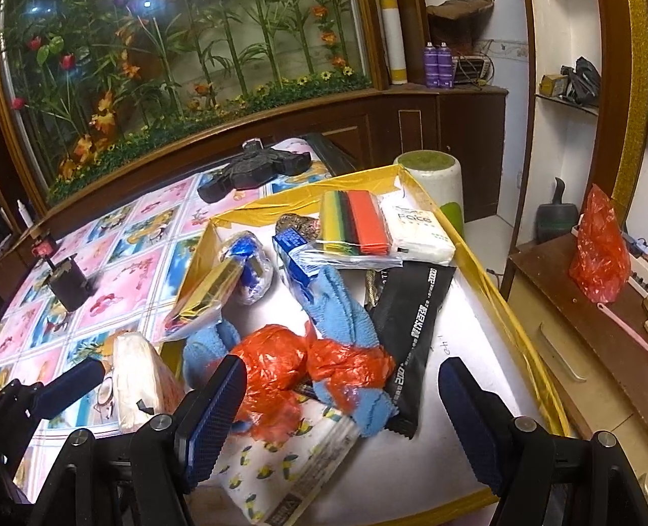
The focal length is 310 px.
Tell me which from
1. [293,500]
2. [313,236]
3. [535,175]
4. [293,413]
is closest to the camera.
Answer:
[293,500]

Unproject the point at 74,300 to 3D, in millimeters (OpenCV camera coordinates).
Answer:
(-361, 46, 339)

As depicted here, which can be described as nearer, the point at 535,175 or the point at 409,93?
the point at 535,175

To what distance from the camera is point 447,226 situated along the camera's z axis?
22.5 cm

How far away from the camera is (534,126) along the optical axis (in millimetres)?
842

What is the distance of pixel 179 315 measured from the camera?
0.659ft

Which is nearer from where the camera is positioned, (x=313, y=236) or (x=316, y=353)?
(x=316, y=353)

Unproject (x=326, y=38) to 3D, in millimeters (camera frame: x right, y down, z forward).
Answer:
(-3, -1014, 1136)

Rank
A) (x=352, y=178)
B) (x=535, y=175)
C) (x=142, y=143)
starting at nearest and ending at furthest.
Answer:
(x=352, y=178)
(x=535, y=175)
(x=142, y=143)

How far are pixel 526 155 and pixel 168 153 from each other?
1.443 metres

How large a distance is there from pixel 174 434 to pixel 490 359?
18.2 centimetres

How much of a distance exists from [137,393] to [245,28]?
4.724 ft

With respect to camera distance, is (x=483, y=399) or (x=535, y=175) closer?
(x=483, y=399)

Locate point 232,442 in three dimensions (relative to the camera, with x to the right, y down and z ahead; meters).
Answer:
(-0.056, 0.105, 0.157)

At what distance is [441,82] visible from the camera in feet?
3.747

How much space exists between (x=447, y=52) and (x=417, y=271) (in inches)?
51.67

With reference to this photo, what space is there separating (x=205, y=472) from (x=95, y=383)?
13.4cm

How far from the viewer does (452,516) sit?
3.38 inches

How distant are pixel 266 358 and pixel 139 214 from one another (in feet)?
1.806

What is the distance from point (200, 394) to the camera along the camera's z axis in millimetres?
85

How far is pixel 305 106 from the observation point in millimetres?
1204

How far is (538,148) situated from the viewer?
896 mm

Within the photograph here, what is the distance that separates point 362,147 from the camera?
1.382 m
